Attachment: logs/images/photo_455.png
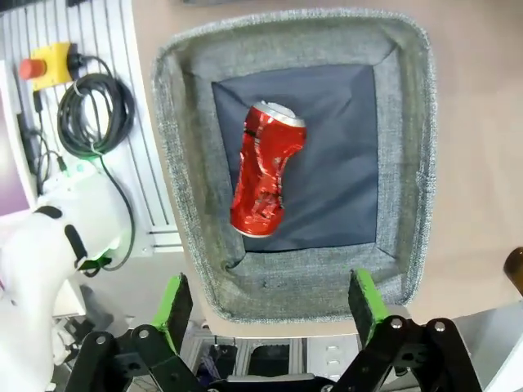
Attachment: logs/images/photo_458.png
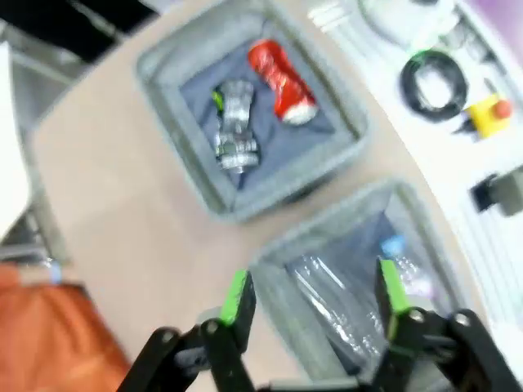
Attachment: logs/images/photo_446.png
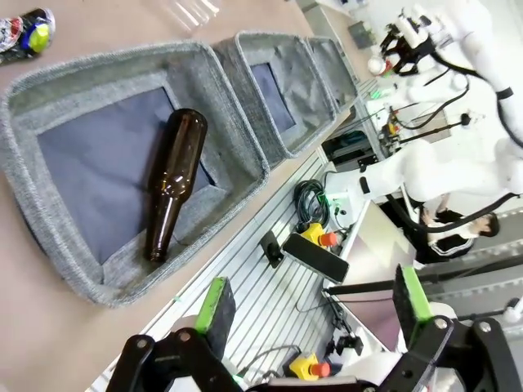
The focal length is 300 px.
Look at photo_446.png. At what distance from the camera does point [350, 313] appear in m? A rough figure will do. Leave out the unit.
0.80
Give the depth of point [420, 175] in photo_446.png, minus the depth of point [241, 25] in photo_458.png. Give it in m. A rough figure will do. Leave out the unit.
0.36
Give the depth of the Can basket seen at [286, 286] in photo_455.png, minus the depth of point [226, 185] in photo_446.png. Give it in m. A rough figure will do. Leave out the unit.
-0.09
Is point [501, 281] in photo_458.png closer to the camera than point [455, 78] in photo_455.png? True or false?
False.
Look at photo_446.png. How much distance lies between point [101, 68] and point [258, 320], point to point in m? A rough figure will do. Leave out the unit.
0.58
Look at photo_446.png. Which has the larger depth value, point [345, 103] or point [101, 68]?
point [345, 103]
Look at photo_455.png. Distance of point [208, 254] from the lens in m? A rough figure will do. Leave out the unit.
0.30
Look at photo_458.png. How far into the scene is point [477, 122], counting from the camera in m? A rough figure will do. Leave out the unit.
0.46
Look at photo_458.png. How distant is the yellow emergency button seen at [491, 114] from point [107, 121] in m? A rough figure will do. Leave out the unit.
0.72
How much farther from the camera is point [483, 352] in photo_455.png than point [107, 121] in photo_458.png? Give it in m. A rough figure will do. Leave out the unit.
0.66
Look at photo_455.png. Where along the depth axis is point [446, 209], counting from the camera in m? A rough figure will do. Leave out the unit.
0.32
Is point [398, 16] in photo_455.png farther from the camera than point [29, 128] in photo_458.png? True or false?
False.
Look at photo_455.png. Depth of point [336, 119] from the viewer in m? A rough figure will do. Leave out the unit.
0.28
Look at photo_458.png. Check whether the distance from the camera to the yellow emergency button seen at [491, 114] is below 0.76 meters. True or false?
True.
